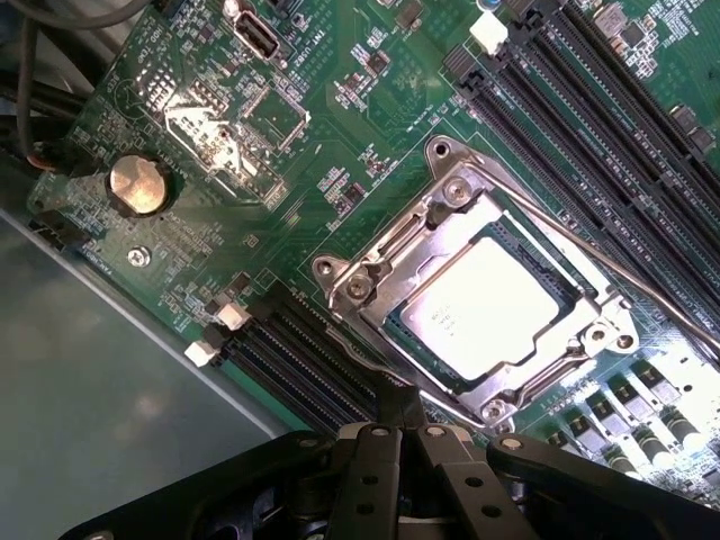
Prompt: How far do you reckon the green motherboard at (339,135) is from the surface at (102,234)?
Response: about 3.8 inches

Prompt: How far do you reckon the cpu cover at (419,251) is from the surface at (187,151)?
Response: about 3.3 inches

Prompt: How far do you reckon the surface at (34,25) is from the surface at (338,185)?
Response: about 3.8 inches

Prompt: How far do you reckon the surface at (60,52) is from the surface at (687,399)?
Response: about 10.3 inches

